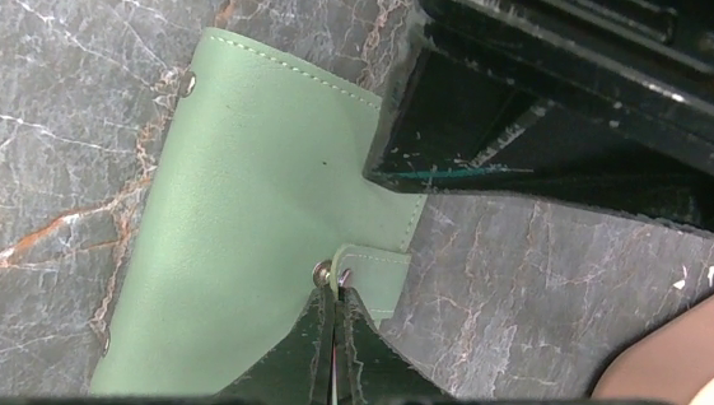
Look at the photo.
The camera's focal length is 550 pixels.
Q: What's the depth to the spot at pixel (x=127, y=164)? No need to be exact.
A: 147mm.
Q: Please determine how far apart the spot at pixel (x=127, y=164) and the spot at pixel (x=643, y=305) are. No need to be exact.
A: 231mm.
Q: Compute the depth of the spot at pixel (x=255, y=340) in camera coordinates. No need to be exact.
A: 157mm.
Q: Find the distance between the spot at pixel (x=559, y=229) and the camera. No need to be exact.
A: 225mm.
